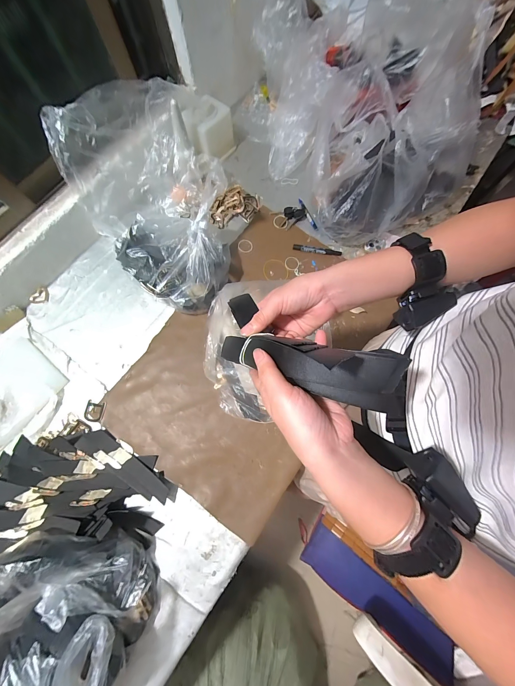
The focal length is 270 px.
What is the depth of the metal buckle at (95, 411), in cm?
62.9
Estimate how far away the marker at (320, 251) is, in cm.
73.4
